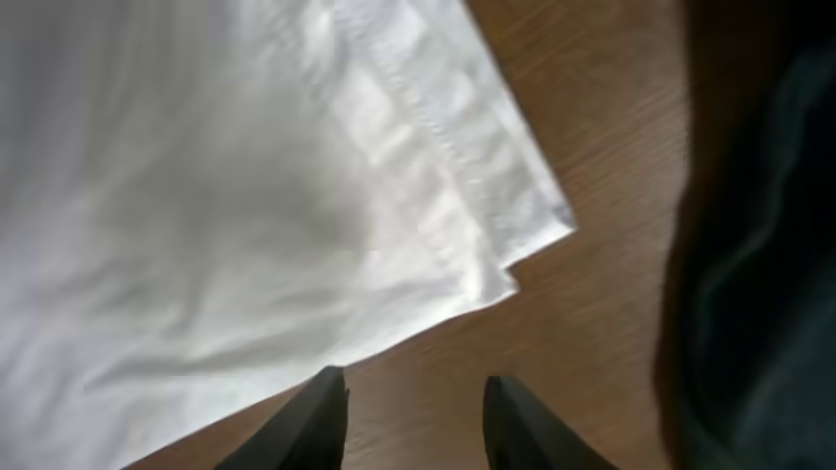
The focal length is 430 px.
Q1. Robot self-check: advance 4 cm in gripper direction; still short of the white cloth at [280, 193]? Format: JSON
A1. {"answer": true}

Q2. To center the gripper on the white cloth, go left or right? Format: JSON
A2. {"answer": "left"}

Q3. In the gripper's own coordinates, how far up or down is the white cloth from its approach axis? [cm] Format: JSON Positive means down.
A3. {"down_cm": -1.8}

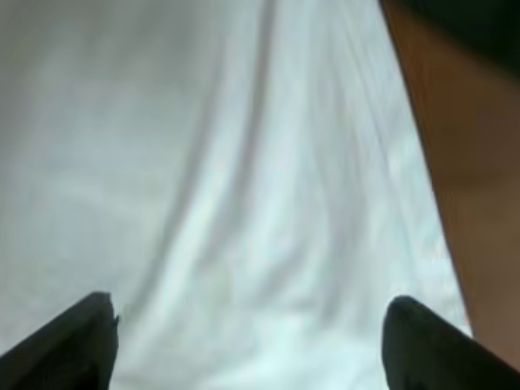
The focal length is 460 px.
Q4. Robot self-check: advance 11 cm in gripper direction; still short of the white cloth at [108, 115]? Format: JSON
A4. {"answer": true}

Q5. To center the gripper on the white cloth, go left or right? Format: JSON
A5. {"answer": "left"}

